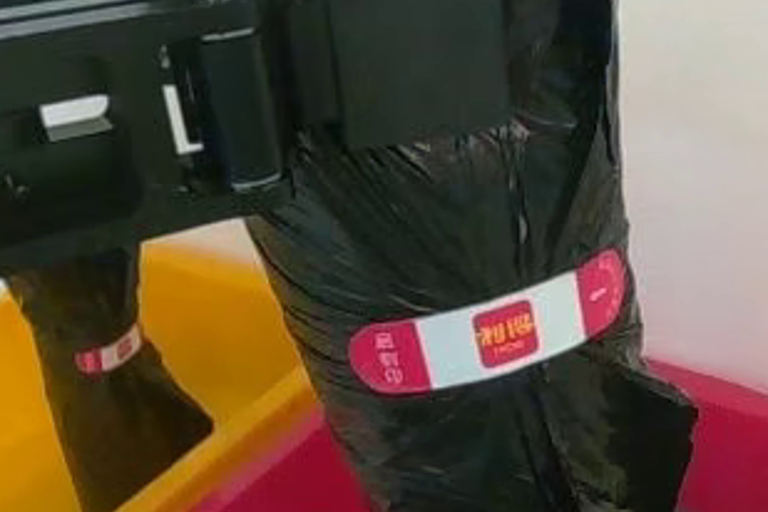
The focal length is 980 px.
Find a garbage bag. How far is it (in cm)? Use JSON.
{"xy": [123, 416], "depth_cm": 38.2}
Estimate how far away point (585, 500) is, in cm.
12.5
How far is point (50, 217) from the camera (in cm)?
9.1
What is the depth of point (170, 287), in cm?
47.6
